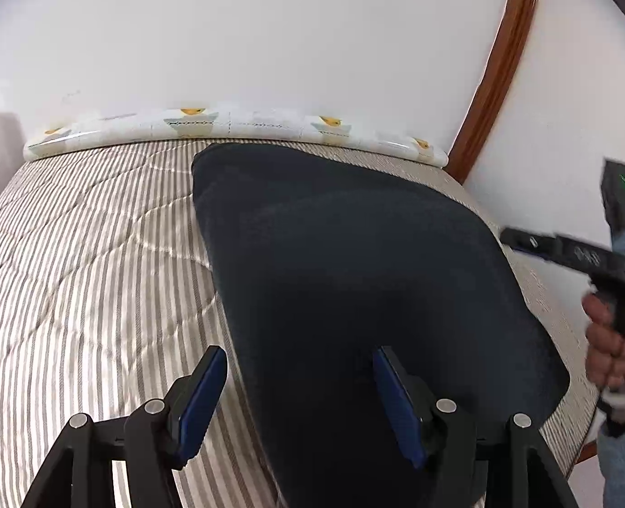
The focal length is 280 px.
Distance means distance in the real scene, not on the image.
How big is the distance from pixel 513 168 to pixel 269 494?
80.2cm

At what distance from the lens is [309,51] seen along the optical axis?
1.248 feet

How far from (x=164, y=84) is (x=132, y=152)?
0.401ft

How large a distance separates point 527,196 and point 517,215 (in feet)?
0.209

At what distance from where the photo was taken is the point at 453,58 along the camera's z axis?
457 millimetres

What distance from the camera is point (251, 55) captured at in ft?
1.167

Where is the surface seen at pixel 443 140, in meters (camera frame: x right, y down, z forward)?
(0.342, -0.298, 0.627)

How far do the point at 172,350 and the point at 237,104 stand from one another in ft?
1.319

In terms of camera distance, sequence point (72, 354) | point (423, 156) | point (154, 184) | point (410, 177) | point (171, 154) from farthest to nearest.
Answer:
1. point (423, 156)
2. point (410, 177)
3. point (171, 154)
4. point (154, 184)
5. point (72, 354)

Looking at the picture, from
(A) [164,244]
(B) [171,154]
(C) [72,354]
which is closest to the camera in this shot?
(C) [72,354]

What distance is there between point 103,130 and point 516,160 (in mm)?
883

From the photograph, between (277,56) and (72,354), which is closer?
(72,354)

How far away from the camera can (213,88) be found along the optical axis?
1.222 ft

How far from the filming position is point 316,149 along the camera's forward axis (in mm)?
465

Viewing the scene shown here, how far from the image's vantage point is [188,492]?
0.319 ft

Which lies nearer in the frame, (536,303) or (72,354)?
(72,354)

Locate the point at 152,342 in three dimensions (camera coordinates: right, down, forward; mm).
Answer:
(-108, 58, 158)

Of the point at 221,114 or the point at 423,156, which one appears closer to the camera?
the point at 221,114

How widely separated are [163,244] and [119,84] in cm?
32.0

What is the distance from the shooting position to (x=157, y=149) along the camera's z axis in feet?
1.149

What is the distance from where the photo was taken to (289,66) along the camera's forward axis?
391 mm

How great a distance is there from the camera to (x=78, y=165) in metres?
0.279

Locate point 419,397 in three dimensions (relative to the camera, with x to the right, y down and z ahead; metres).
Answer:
(0.035, 0.045, 0.077)
